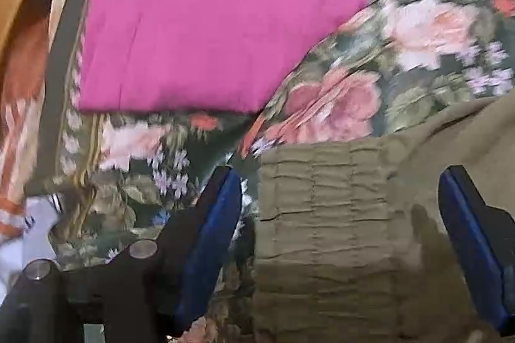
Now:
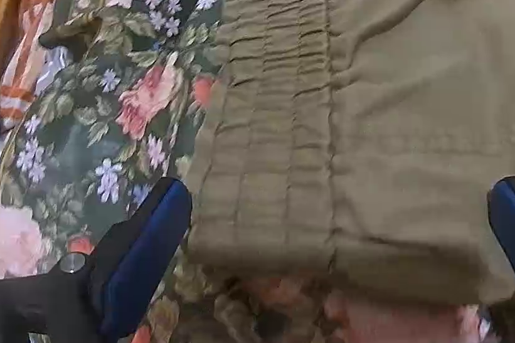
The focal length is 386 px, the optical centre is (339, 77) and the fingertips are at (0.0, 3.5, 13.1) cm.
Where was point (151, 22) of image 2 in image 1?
[155, 186]
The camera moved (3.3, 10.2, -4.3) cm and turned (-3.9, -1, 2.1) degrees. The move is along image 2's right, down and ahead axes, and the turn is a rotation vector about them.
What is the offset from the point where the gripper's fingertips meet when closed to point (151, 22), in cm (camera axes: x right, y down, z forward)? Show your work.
Same point in image 1: (155, 186)
Lens distortion: too large to triangulate
Estimated depth: about 27.5 cm
Right of the camera: about -14.8 cm
Down from the camera: about -4.2 cm
From the fingertips = (right, down, depth) - fingertips = (-14.8, -4.2, 27.5) - (0.0, 3.5, 13.1) = (-14.8, -7.7, 14.4) cm
Between the fingers? no
